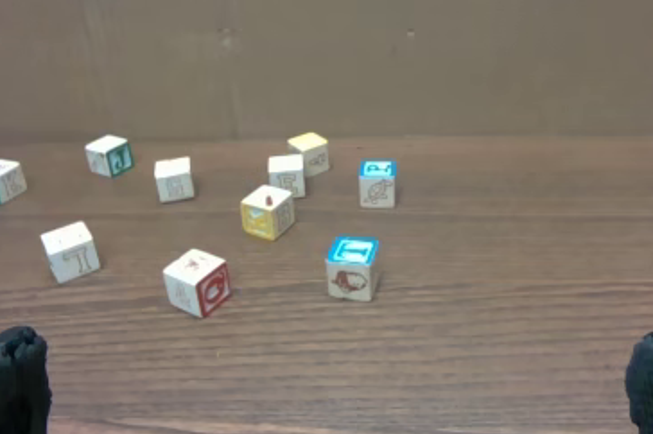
Turn the picture a quarter turn clockwise: would the wooden cube at (196, 277) be above or below the bee cube at (350, 269)?

above

With x set to the wooden cube at (196, 277)'s center column, would img[:, x:] contain the bee cube at (350, 269)'s center?

yes

